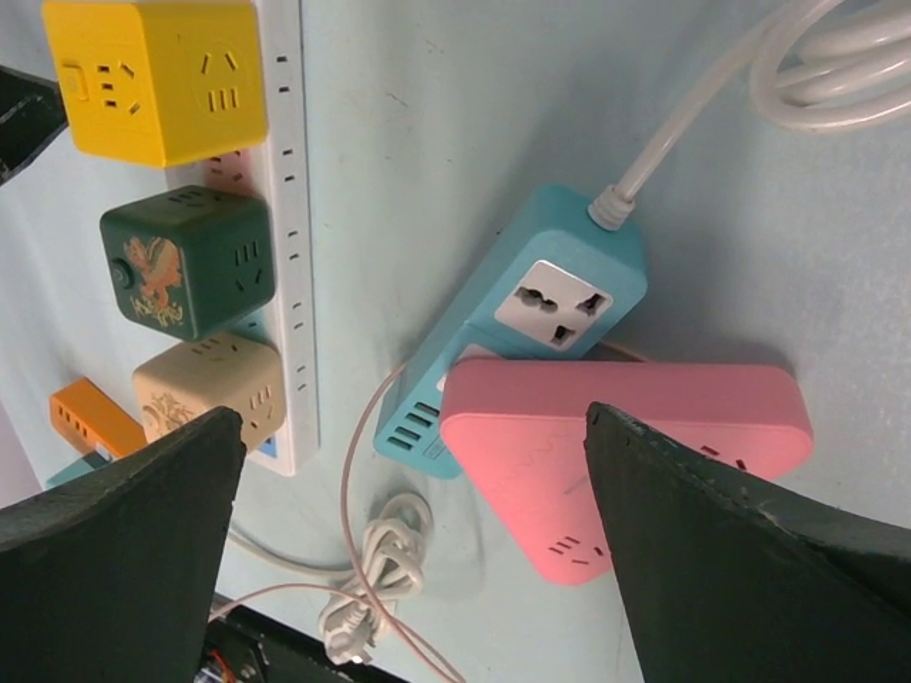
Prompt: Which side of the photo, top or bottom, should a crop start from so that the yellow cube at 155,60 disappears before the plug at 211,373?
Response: Top

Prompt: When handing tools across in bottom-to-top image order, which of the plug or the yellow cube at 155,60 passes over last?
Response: The yellow cube

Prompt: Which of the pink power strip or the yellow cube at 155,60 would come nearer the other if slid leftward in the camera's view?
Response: The pink power strip

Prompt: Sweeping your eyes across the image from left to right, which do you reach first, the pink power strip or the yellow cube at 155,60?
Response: The yellow cube

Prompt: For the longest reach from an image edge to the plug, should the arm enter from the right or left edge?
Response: Right

